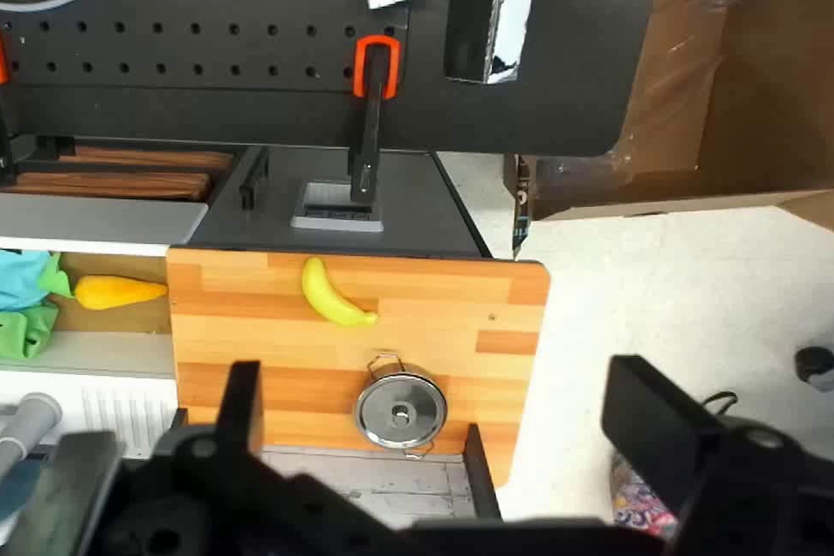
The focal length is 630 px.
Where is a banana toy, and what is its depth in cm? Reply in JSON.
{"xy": [331, 304], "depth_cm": 63.5}
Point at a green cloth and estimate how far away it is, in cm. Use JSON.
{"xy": [16, 341], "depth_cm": 73.9}
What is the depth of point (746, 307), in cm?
130.2
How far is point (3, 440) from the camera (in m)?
0.710
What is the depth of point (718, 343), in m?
1.338
